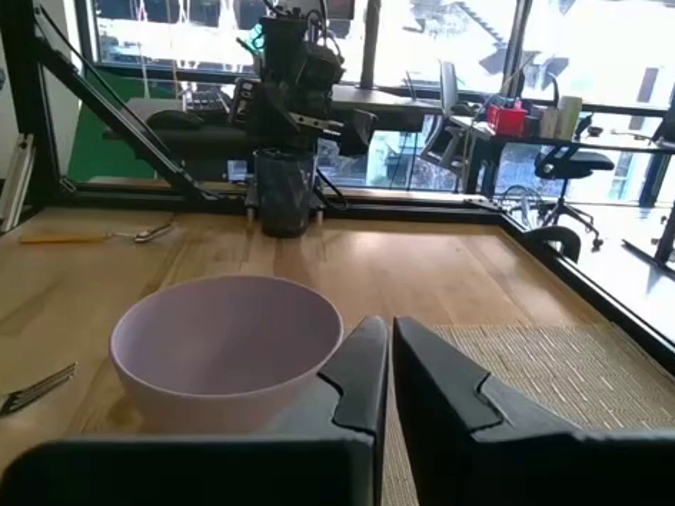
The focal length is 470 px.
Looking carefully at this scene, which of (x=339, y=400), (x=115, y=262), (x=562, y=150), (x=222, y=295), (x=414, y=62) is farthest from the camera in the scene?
(x=414, y=62)

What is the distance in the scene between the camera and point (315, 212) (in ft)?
2.381

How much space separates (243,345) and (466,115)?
2873 millimetres

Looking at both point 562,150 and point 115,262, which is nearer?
point 115,262

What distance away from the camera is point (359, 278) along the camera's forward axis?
566 mm

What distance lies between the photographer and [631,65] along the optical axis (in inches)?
130.60

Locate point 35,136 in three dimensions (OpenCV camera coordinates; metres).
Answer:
(-0.436, -0.168, 0.670)

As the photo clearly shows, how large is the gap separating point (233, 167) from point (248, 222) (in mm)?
401

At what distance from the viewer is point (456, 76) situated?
307.5 centimetres

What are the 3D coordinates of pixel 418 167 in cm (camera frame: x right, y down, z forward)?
(56.9, -59.8, 324.6)

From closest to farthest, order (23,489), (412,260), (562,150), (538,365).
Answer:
(23,489)
(538,365)
(412,260)
(562,150)

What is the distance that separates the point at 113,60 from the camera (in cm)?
302.8

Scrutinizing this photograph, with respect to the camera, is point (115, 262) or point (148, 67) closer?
point (115, 262)

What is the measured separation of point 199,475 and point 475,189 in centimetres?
299.0

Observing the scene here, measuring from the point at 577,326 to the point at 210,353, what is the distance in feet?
1.243

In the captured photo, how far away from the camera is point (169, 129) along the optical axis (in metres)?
1.000

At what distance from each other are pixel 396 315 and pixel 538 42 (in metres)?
3.440

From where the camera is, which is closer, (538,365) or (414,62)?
(538,365)

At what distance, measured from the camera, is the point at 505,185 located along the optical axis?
3.333 meters

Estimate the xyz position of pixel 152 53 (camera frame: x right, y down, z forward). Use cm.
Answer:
(-120.6, -129.9, 302.2)

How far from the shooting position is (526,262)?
0.648m

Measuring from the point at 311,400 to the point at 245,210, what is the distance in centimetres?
70.0

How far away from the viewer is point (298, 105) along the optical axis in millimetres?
559
